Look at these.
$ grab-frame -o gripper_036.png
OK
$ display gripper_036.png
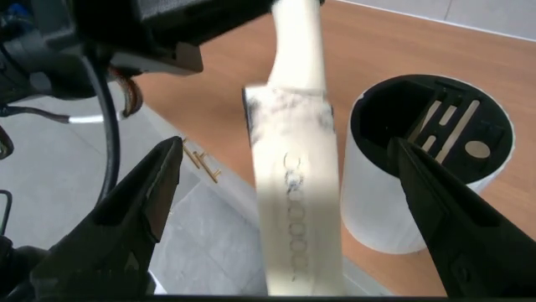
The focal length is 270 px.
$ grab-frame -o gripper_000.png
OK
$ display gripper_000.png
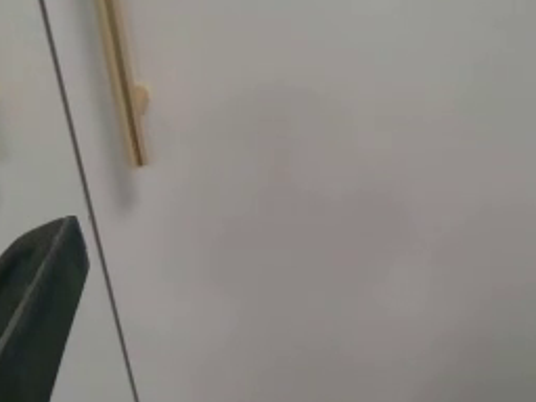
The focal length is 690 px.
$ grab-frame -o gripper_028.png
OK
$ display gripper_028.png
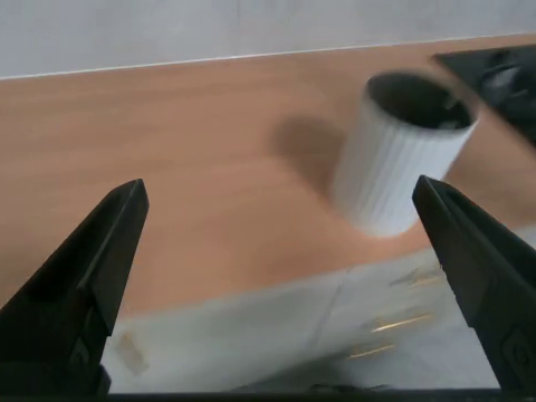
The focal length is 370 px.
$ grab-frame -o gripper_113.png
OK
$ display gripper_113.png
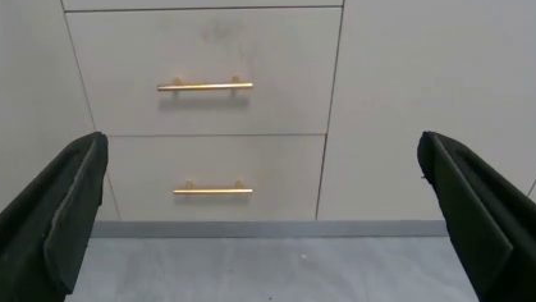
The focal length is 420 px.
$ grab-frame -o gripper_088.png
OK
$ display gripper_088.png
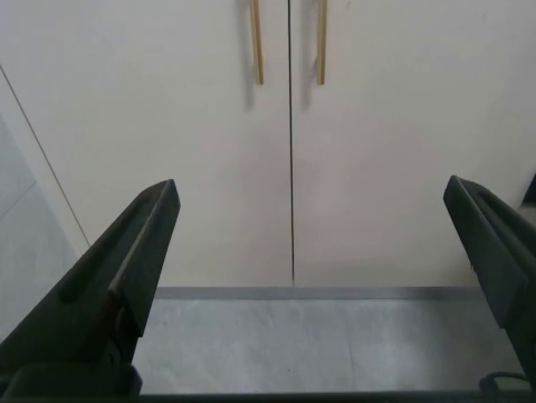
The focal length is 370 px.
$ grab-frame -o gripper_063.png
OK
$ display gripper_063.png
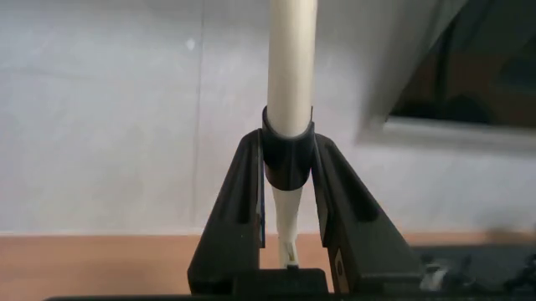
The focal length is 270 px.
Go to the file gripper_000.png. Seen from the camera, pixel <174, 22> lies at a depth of 32.5 cm.
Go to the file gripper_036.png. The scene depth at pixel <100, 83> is 15.3 cm.
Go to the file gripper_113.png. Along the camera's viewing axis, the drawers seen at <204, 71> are 67.0 cm out.
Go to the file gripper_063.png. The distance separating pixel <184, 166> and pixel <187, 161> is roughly 1.9 cm.
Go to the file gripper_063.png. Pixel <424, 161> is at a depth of 84.6 cm.
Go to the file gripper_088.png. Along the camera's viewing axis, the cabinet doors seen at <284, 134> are 55.5 cm out.
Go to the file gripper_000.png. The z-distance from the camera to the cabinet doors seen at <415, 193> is 37.0 cm.
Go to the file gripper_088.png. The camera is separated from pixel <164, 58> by 49.4 cm.
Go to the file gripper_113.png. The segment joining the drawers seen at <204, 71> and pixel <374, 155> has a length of 36.4 cm.
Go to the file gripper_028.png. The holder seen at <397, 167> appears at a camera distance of 44.7 cm.
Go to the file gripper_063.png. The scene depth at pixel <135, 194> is 70.3 cm.
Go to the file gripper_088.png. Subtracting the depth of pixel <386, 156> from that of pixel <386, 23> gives -12.0 cm.
